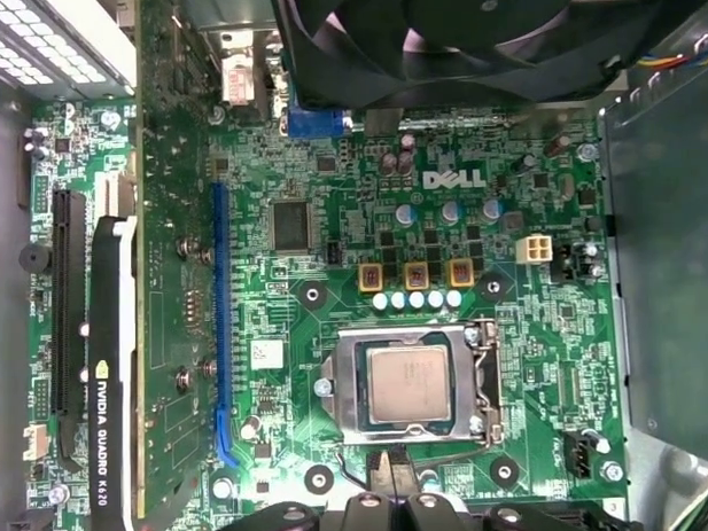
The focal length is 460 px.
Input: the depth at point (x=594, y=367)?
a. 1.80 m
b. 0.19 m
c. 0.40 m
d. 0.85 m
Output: b.
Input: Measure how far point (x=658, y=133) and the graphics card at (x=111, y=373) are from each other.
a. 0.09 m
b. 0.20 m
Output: b.
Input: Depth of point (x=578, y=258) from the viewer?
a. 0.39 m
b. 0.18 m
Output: b.
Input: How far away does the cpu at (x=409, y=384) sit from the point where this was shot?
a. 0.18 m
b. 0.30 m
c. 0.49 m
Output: a.
